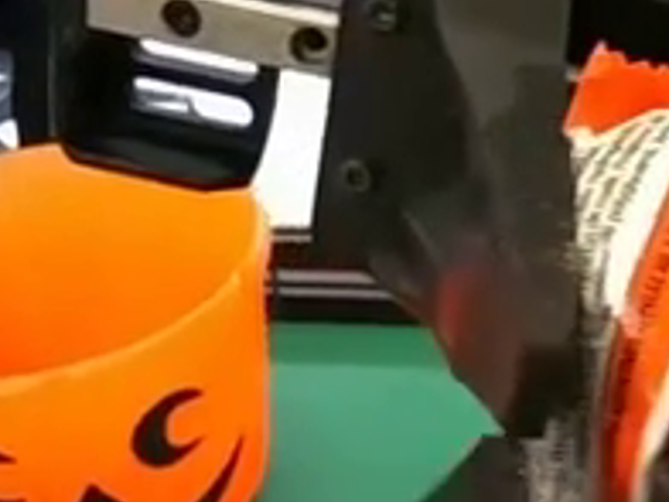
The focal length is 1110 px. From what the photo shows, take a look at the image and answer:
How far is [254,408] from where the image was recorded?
1.445 feet

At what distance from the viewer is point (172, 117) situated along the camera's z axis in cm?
19.2

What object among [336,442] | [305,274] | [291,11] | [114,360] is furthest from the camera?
[305,274]

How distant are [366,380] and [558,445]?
454 millimetres

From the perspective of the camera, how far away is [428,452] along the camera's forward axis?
505 millimetres

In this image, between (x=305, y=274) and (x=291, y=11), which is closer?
(x=291, y=11)

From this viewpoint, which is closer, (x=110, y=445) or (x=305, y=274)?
(x=110, y=445)

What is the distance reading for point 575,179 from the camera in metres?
0.113

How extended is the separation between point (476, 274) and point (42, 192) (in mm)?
397

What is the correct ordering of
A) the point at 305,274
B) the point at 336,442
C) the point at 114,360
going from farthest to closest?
the point at 305,274 > the point at 336,442 > the point at 114,360

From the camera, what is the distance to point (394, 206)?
0.159 meters

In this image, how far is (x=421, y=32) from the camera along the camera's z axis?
0.492 feet

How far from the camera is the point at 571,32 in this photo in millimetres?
164

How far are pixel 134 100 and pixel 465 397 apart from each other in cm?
36.9

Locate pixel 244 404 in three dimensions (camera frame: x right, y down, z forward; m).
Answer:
(-0.033, 0.059, 0.427)

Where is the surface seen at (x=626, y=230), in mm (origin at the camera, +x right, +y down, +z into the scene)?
(28, -2, 103)

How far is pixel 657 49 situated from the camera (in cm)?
16.3

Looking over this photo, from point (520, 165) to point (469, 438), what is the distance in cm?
40.7

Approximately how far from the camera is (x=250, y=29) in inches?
6.83

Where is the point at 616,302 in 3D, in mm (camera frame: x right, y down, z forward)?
(26, 5, 100)

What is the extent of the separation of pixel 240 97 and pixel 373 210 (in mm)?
39

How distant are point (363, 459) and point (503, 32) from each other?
387 mm
